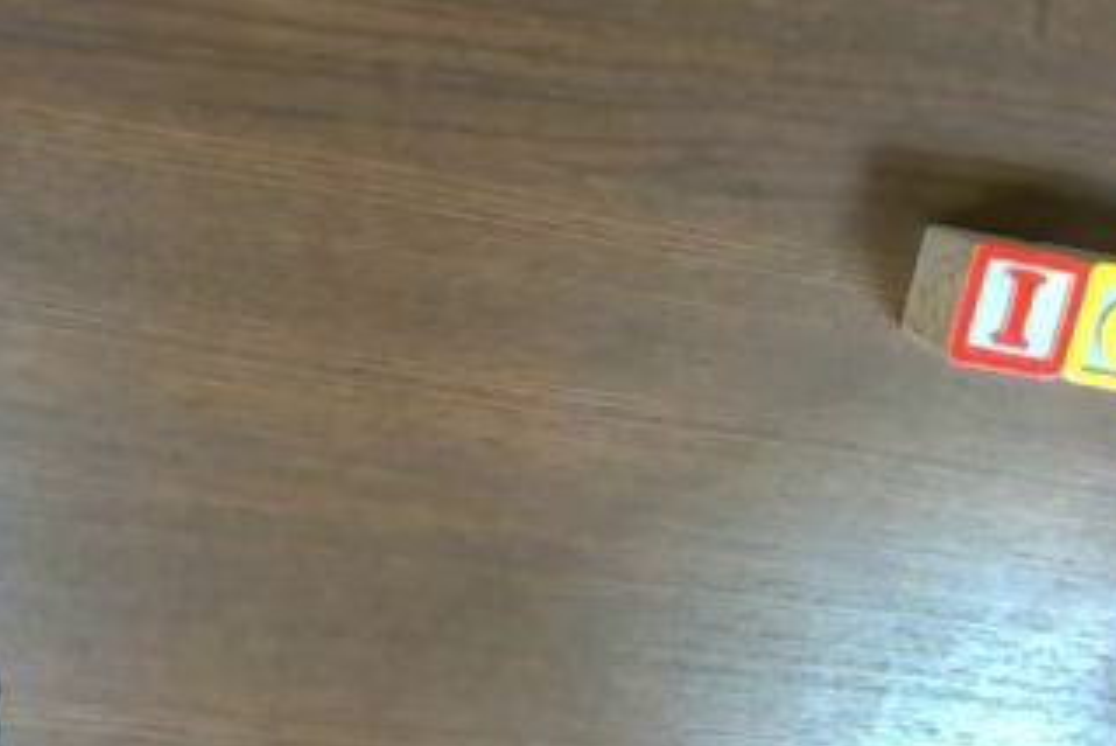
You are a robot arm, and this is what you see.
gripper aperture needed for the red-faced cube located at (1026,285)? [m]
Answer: Something like 0.028m.
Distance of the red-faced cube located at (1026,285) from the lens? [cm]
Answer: 27.1cm or so.
